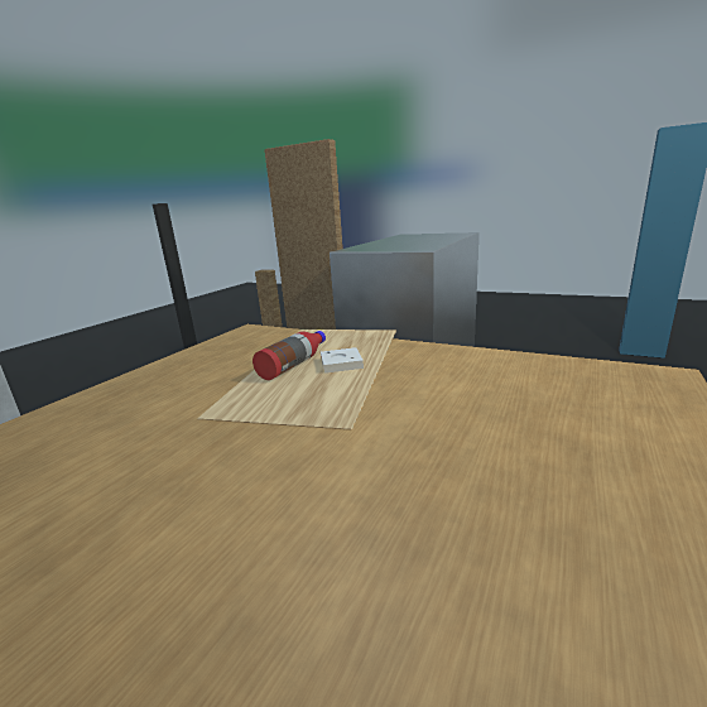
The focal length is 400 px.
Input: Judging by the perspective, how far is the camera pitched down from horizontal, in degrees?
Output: 20
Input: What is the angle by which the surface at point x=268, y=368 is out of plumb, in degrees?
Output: 0
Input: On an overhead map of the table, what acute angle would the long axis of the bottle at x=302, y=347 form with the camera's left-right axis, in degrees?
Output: 59
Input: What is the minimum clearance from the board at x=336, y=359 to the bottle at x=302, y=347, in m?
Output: 0.010
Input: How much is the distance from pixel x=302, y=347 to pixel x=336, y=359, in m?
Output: 0.078
